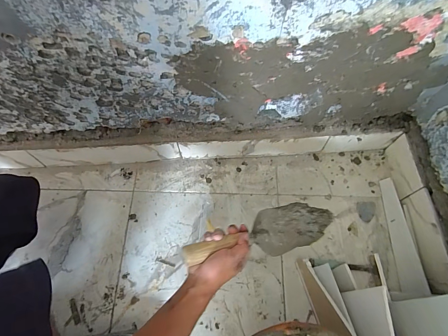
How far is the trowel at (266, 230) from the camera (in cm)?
51.4
